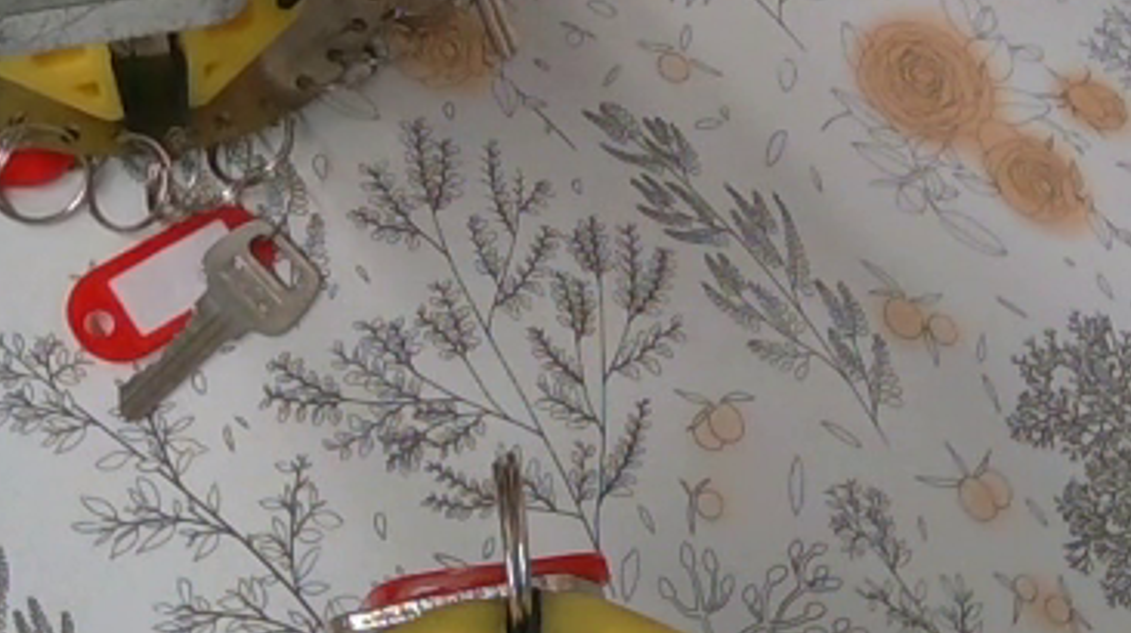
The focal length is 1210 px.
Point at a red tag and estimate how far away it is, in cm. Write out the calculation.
Position in the image: (134, 304)
Opposite edges: (143, 240), (187, 319)
Size in the image = √((187 − 143)² + (319 − 240)²) = 90 px
Physical size ≈ 2.1 cm
Depth = focal length × physical size ÷ size in the image = 1210 × 2.1 ÷ 90 = 28.2 cm
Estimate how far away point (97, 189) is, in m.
0.28
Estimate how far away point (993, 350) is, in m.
0.31
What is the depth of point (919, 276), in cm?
31.8
